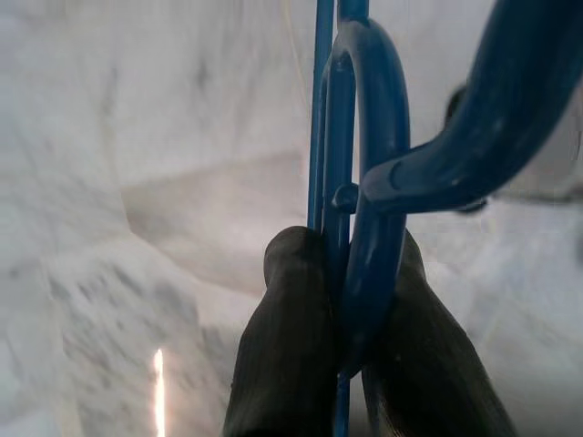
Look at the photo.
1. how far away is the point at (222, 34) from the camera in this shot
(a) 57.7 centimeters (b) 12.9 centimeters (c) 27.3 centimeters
(a) 57.7 centimeters
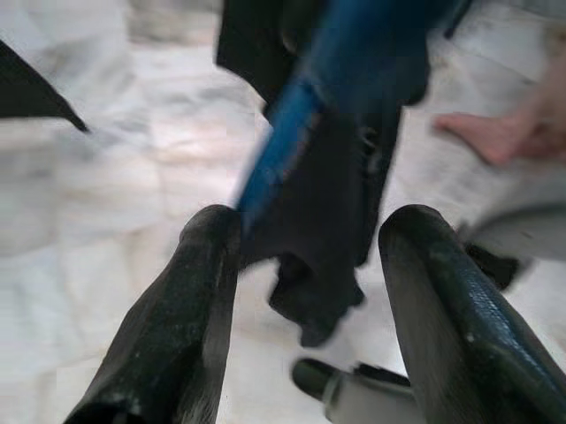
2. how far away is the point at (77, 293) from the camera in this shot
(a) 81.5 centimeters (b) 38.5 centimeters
(a) 81.5 centimeters
